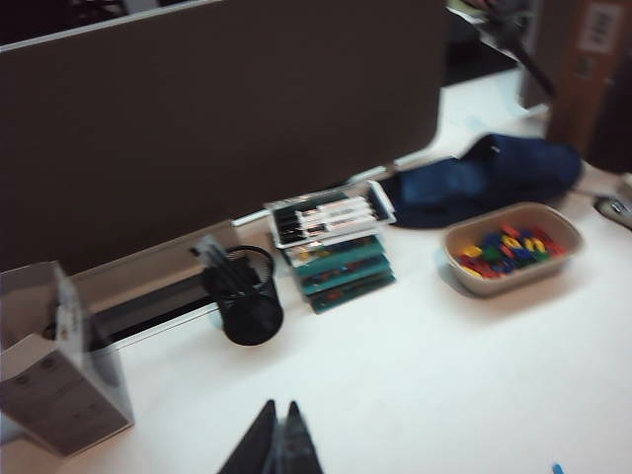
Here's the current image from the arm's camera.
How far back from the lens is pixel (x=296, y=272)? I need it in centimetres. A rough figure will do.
63 centimetres
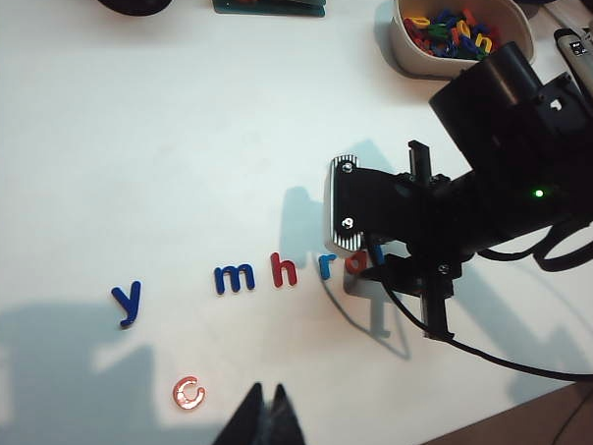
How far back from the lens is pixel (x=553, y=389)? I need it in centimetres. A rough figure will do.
45 centimetres
